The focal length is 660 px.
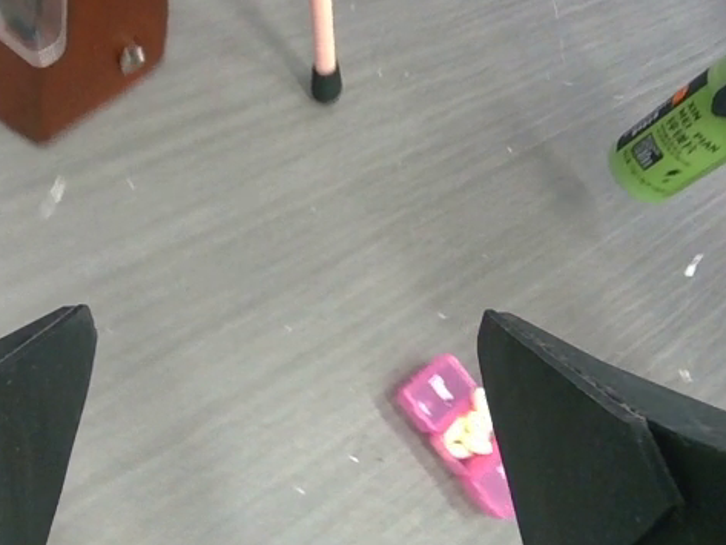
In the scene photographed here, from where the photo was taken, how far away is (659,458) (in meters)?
0.08

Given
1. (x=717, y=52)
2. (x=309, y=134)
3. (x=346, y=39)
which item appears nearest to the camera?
(x=309, y=134)

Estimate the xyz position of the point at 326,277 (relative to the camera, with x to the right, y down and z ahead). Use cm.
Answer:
(-2.3, 0.2, 39.3)

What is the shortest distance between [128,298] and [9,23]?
0.483ft

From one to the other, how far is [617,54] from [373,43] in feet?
0.76

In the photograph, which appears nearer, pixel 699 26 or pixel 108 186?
pixel 108 186

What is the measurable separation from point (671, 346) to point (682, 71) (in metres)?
0.26

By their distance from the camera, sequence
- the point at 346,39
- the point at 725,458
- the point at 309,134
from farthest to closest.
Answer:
the point at 346,39
the point at 309,134
the point at 725,458

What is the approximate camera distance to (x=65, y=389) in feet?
0.42

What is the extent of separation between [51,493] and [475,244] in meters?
0.35

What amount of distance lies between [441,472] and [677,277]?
0.816 ft

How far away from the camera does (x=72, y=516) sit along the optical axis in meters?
0.30

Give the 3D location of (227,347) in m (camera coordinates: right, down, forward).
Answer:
(-0.074, 0.041, 0.356)

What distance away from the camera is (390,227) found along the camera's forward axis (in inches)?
16.66

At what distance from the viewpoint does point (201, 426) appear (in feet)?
1.10

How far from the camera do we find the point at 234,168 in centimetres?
39.3

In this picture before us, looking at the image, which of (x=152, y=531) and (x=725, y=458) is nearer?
(x=725, y=458)

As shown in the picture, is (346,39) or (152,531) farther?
(346,39)

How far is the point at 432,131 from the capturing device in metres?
0.46

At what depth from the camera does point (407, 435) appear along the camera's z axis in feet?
1.25

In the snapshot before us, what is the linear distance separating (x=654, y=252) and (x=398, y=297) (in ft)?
0.71

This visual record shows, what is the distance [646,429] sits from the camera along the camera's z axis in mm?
86

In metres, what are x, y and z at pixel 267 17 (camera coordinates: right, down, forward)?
(-0.065, -0.174, 0.442)
